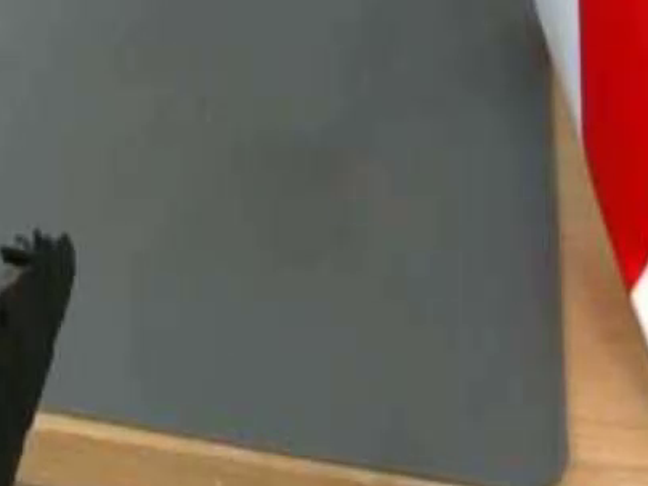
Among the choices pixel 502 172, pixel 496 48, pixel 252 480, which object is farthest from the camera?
pixel 496 48

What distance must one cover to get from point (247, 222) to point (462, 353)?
10.6 cm

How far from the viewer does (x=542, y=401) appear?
0.866 feet

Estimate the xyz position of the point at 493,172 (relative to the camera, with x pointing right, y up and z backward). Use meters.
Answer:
(0.080, 0.024, -0.358)

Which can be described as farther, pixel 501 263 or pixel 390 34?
pixel 390 34

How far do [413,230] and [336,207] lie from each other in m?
0.035

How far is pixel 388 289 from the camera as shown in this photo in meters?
0.303

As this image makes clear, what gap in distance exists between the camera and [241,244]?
0.324 meters

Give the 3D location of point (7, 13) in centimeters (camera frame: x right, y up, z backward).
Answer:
(-19.7, 10.7, -48.4)

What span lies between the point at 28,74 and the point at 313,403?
0.254 metres

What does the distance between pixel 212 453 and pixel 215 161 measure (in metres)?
0.138

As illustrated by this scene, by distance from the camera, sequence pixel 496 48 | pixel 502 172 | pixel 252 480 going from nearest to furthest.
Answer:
pixel 252 480 → pixel 502 172 → pixel 496 48

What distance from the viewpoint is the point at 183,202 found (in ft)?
1.127

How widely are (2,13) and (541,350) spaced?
0.372 meters

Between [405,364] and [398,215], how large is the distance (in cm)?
7.4

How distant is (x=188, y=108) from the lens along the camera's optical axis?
0.401m

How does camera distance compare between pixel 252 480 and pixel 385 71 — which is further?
pixel 385 71

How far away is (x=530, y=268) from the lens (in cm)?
31.1

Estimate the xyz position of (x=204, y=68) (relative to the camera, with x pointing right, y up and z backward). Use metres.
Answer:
(-0.066, 0.073, -0.432)

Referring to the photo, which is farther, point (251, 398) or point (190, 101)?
point (190, 101)

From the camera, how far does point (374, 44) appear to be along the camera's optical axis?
44.9 cm

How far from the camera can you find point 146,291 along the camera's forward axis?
304 mm

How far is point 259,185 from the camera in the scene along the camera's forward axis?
0.353m
